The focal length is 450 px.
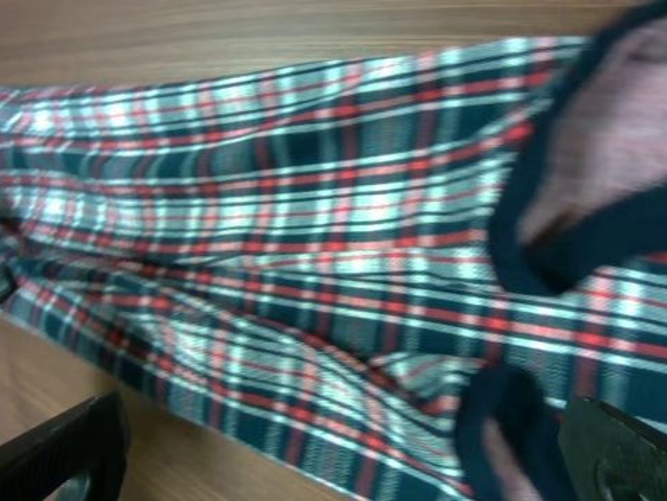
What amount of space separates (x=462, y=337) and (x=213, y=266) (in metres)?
0.151

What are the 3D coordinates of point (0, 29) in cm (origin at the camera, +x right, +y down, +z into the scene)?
(-31.5, -20.9, 43.9)

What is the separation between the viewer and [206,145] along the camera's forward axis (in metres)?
0.271

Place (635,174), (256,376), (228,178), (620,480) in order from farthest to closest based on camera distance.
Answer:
(228,178)
(256,376)
(635,174)
(620,480)

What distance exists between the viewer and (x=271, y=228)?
253 mm

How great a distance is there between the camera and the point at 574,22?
19.5 cm

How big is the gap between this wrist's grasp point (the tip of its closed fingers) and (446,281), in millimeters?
112

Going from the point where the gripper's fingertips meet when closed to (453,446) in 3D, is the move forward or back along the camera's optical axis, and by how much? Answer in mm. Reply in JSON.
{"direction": "forward", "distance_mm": 76}

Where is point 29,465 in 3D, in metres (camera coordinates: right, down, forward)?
(-0.044, 0.031, 0.067)

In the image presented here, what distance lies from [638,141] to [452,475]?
0.484 ft

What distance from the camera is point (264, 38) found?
28.1 cm

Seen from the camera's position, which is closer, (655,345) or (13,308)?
(655,345)

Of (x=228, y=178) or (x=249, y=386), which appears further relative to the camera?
(x=228, y=178)

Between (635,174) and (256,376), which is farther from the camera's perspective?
(256,376)

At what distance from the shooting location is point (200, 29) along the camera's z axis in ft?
1.011

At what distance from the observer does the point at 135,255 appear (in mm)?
298

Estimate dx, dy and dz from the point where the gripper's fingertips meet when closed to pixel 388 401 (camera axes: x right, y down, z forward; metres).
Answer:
(0.019, 0.029, 0.095)

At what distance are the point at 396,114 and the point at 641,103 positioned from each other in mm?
104

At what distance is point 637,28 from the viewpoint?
0.165 metres

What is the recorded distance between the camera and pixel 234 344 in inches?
9.24

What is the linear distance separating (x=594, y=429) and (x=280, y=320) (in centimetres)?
18.7

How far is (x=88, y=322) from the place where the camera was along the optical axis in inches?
11.87

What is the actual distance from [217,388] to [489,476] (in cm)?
14.2

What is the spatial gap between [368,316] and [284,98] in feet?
0.411

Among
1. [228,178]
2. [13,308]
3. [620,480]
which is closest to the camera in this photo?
[620,480]

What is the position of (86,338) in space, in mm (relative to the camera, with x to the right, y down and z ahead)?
(-160, 57, 299)

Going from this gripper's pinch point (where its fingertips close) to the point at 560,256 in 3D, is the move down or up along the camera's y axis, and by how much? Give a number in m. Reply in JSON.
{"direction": "up", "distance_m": 0.032}
